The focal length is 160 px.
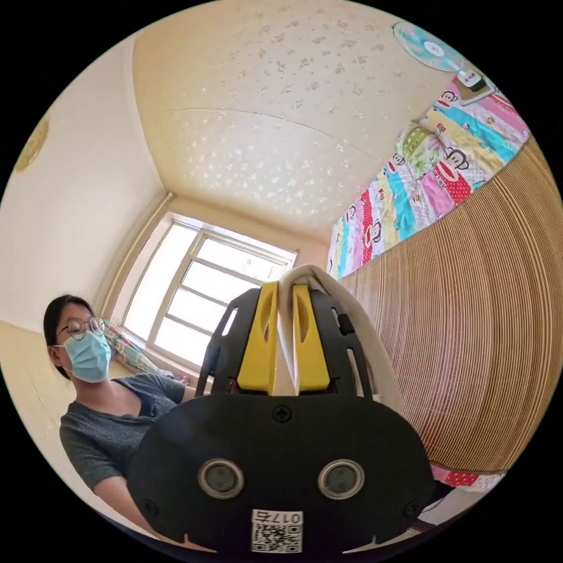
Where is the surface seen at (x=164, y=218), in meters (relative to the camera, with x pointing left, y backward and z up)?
(1.681, -1.952, 1.035)

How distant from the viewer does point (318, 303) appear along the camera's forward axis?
0.096 metres

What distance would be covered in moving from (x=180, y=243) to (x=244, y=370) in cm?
252.3

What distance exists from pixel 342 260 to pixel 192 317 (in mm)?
1666

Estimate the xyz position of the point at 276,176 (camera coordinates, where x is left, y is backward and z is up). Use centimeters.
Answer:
(2.2, -135.2, 105.9)

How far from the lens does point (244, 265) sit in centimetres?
201.4

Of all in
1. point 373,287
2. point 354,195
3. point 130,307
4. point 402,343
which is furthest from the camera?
point 130,307

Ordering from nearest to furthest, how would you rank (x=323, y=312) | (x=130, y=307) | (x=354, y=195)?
(x=323, y=312) → (x=354, y=195) → (x=130, y=307)

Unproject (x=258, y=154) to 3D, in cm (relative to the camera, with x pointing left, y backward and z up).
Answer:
(18.3, -118.0, 120.0)

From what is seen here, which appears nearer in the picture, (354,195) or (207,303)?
(354,195)

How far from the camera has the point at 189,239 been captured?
6.849ft

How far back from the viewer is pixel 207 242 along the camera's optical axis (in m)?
2.081

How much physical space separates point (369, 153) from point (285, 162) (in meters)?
0.697

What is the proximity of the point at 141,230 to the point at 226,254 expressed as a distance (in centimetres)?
132.2

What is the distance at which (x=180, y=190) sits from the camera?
1872 mm

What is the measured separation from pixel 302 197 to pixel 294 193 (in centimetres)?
8.8

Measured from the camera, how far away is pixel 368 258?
33.37 inches

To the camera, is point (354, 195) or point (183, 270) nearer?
point (354, 195)

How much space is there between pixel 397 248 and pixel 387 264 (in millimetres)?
93

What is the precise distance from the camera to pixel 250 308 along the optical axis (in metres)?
0.094

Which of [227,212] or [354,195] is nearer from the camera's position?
[354,195]

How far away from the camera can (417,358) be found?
37.3 centimetres

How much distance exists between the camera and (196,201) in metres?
2.007
